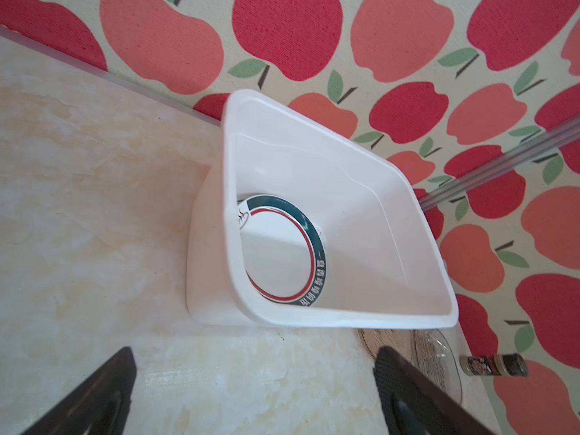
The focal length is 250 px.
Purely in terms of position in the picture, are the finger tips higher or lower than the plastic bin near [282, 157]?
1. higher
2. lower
2. lower
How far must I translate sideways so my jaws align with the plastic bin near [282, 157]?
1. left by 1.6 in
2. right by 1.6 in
2. right by 1.6 in
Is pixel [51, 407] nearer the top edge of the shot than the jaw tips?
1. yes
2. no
2. no
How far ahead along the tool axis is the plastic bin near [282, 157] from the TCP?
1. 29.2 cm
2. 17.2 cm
1. 29.2 cm
